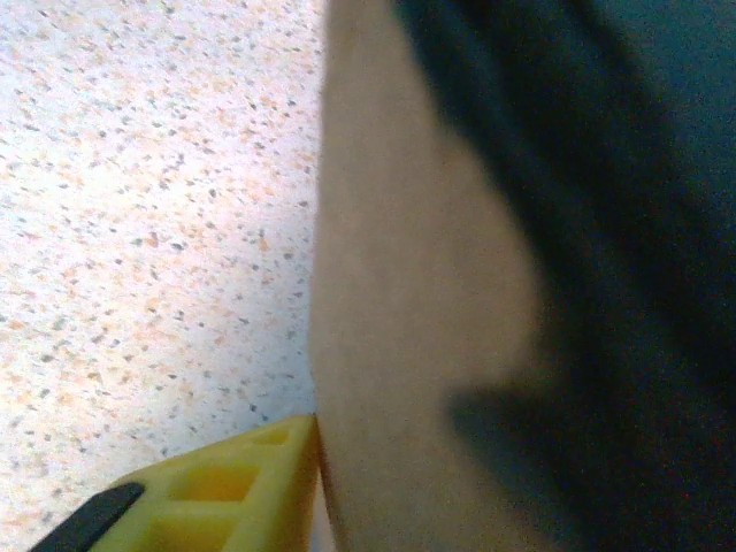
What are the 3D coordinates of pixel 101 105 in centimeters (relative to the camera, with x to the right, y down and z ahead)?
(-10.9, -7.0, 18.1)

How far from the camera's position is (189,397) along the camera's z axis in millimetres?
152

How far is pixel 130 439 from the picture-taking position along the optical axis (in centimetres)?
14.4

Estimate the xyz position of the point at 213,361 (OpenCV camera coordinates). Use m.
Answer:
(-0.054, 0.030, 0.157)

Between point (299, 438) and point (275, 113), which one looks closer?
point (299, 438)

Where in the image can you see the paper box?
(401, 289)

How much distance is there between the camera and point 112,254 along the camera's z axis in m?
0.163

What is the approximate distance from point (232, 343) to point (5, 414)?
2.85 inches

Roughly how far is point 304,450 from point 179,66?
0.602ft

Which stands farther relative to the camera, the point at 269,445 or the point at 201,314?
the point at 201,314

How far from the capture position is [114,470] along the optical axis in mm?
141

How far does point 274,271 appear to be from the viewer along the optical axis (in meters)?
0.172

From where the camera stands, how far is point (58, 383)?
14.6cm

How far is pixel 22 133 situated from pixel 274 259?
109 mm

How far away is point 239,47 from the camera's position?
203mm

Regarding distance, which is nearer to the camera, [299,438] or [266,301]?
[299,438]

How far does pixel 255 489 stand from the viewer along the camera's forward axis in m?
0.063

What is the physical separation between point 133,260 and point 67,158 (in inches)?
2.01
